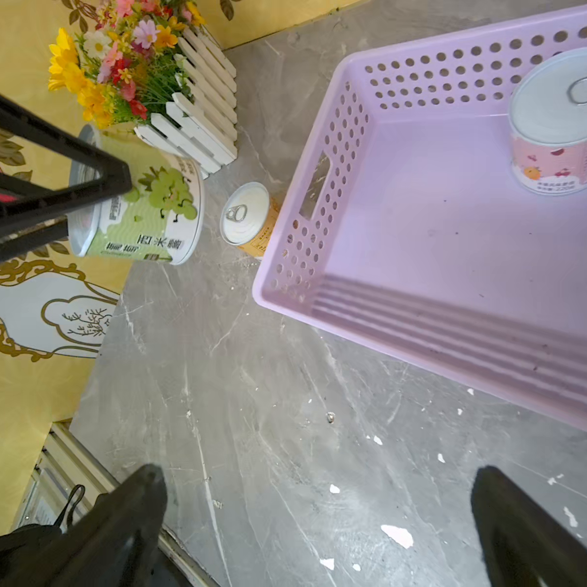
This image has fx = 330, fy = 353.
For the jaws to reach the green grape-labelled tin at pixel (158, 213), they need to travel ten centimetres to the left, four centimetres up and fifteen centimetres forward.
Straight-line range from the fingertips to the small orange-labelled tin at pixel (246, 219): thirty-two centimetres.
